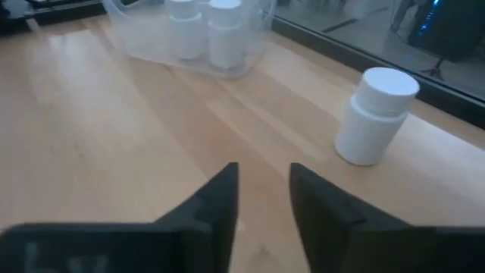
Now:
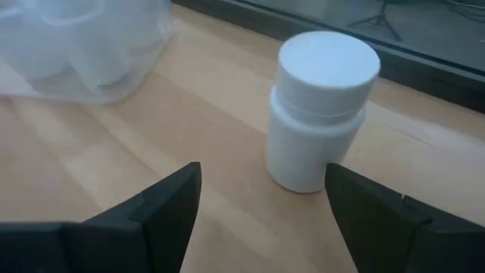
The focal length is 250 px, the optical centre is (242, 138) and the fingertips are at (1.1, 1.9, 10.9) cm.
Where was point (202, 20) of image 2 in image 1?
[288, 43]
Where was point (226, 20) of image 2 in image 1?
[308, 46]
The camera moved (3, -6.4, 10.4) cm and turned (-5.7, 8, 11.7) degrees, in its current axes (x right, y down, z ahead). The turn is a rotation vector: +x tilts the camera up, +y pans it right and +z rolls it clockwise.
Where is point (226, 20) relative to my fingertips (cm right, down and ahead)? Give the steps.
Same point in image 1: (308, 46)
Lens distortion: small
Corrected for the turn = (308, 46) rotated by (5.7, -8, -11.7) degrees = (251, 11)
Disparity in x = 251 - 226 = 25 px
Pixels from centre = 251 - 242 = 9 px
Depth = (focal length · move right - pixels from centre · move ahead) / disparity = (250 · 3 - 9 · 10.4) / 25 = (750 - 93.6) / 25 = 656.4 / 25 = 26.3 cm
Right of the camera = (x - centre x) · depth / focal length = (226 - 242) · 26.3 / 250 = -1.7 cm
Down from the camera = (y - centre y) · depth / focal length = (20 - 138) · 26.3 / 250 = -12.4 cm
Offset = (right, down, depth) - fingertips = (-1.7, -12.4, 26.3) - (1.1, 1.9, 10.9) = (-2.8, -14.3, 15.4) cm
Between the fingers? no
